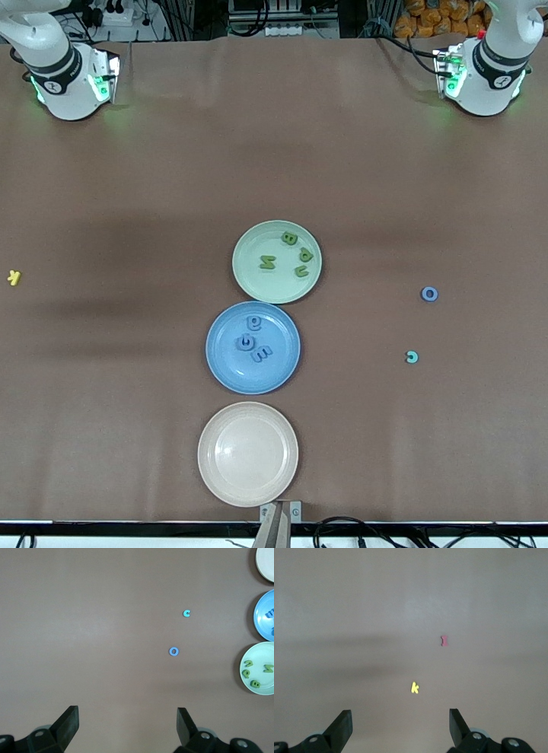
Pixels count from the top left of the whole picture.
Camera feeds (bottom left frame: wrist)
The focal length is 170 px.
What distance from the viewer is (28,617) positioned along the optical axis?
0.62 m

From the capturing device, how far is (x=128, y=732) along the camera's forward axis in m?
0.64

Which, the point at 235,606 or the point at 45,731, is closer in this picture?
the point at 45,731

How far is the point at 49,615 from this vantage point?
61.9 centimetres

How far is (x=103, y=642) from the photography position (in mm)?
624

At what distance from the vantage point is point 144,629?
0.62 m

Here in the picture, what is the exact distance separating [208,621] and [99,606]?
0.41 metres

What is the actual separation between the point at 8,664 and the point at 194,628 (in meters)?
0.71

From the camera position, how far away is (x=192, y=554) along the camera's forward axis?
0.61 metres

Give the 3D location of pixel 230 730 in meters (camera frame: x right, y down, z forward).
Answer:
(0.362, 0.311, 0.636)

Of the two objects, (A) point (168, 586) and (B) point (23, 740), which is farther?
(A) point (168, 586)

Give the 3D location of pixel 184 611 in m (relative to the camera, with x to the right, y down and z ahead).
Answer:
(0.176, -0.145, 0.619)

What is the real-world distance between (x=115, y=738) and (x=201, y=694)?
14.68 inches

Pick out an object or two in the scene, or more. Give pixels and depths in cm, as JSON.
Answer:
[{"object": "table", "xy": [128, 720], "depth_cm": 63.5}]

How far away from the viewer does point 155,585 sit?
2.022 ft

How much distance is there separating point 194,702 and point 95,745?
1.371ft

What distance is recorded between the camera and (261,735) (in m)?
0.64
